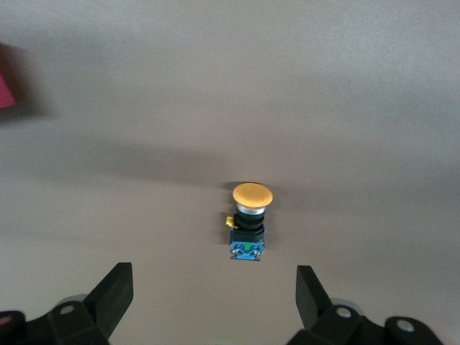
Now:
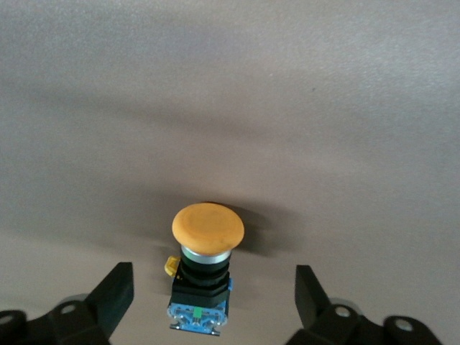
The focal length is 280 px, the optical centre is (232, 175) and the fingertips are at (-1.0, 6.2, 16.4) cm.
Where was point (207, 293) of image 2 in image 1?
[253, 233]
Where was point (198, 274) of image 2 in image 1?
[247, 222]
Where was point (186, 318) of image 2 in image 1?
[240, 250]
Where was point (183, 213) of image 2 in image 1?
[239, 187]
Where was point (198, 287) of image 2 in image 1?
[248, 230]
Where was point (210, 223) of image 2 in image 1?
[254, 192]
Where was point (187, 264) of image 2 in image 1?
[241, 215]
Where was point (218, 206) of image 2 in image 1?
[258, 184]
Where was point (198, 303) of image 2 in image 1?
[247, 240]
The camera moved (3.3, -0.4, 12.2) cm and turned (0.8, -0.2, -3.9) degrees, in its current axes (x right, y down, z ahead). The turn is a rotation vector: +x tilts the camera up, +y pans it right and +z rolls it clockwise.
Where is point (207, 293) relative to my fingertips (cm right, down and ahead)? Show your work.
In image 1: (253, 233)
Lens distortion: small
Without the rotation = (253, 233) rotated by (-0.8, 0.2, 3.9) degrees = (250, 238)
Disparity in y = 238 - 293 = -55 px
Pixels from centre = 238 - 175 = 63 px
Depth = (focal length * move down - pixels from centre * move ahead) / disparity = (280 * (-0.4) - 63 * 12.2) / (-55) = (-112 - 768.6) / (-55) = -880.6 / (-55) = 16.0 cm
Right of the camera = (x - centre x) * depth / focal length = (207 - 232) * 16.0 / 280 = -1.4 cm
Down from the camera = (y - centre y) * depth / focal length = (293 - 175) * 16.0 / 280 = 6.7 cm
Offset = (right, down, depth) - fingertips = (-1.4, 6.7, 16.0) - (-1.0, 6.2, 16.4) = (-0.4, 0.5, -0.4) cm
Would closing now pinch that exact spot? yes
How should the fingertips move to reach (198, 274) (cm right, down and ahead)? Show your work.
In image 1: (247, 222)
Lens distortion: small
Without the rotation = (247, 222) rotated by (-0.8, 0.2, 3.9) degrees = (245, 227)
Disparity in x = 245 - 198 = 47 px
Pixels from centre = 245 - 232 = 13 px
Depth = (focal length * move right - pixels from centre * move ahead) / disparity = (280 * 3.3 - 13 * 12.2) / 47 = (924 - 158.6) / 47 = 765.4 / 47 = 16.3 cm
Right of the camera = (x - centre x) * depth / focal length = (198 - 232) * 16.3 / 280 = -2.0 cm
Down from the camera = (y - centre y) * depth / focal length = (274 - 175) * 16.3 / 280 = 5.8 cm
Offset = (right, down, depth) - fingertips = (-2.0, 5.8, 16.3) - (-1.0, 6.2, 16.4) = (-1.0, -0.4, -0.1) cm
Would closing now pinch that exact spot? yes
